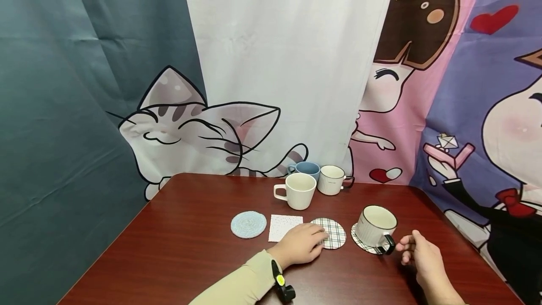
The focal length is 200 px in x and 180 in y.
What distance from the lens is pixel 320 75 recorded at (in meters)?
0.584

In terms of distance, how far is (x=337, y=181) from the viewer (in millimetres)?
695

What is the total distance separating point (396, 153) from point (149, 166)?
886mm

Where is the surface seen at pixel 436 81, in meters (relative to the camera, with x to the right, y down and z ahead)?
(0.464, -0.222, 0.557)

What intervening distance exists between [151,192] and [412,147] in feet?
3.052

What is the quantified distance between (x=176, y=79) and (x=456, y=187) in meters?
0.887

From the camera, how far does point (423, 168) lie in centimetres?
70.2

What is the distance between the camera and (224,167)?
2.630 ft

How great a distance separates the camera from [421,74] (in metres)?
0.556

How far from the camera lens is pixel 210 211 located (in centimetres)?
66.8

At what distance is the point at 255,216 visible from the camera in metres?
0.625

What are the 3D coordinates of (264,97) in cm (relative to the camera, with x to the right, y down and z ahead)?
(-2.3, -19.8, 63.0)

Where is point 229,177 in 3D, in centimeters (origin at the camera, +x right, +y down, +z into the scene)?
(-18.4, 11.6, 84.9)

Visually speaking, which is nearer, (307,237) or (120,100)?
(307,237)

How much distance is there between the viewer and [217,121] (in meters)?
0.681

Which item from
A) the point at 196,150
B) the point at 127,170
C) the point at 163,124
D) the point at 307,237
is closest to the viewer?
the point at 307,237

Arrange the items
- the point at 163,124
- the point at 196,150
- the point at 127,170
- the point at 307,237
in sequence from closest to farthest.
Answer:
the point at 307,237, the point at 127,170, the point at 163,124, the point at 196,150

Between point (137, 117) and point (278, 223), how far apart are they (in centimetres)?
58.2

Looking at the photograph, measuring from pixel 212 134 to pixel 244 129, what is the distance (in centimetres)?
12.9

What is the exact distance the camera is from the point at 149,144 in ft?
2.253

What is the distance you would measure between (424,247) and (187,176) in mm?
812

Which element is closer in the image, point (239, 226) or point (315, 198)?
point (239, 226)
